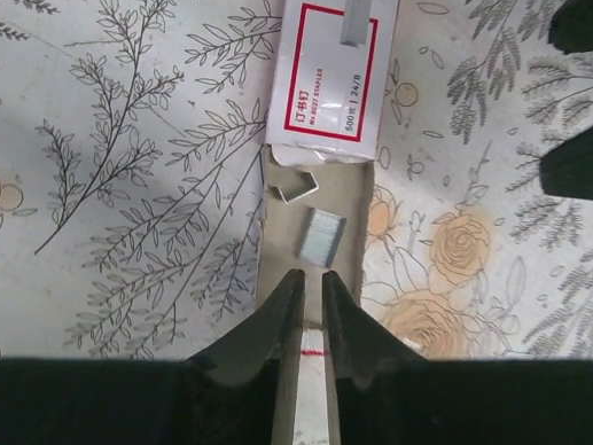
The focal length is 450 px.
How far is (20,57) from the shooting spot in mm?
147

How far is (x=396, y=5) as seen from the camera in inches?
6.02

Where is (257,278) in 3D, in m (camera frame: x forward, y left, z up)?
(0.165, 0.014, -0.020)

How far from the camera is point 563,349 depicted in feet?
0.63

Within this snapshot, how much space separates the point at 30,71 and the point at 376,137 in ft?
0.38

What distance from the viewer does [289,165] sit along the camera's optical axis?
15.3 cm

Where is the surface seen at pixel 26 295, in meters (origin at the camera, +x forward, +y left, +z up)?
(0.153, 0.090, -0.024)

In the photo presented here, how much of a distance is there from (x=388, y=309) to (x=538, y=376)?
0.14 metres

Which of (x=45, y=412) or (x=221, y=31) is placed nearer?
(x=45, y=412)

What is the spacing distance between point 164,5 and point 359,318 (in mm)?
124

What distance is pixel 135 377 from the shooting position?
0.112 ft

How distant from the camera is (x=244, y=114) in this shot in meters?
0.16

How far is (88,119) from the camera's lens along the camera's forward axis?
0.498 ft

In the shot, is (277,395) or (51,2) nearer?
(277,395)

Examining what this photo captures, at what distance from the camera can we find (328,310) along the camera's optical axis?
0.11 meters

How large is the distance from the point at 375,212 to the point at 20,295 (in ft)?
0.42

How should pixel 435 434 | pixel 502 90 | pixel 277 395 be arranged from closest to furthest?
pixel 435 434 < pixel 277 395 < pixel 502 90

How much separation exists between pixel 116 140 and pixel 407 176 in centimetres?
10.6

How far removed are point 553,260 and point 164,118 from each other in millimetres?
168

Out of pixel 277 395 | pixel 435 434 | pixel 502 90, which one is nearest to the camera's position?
pixel 435 434

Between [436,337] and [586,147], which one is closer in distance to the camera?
[586,147]

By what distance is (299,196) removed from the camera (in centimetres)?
16.1

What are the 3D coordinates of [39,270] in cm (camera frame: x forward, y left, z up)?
(15.3, 8.6, -1.6)
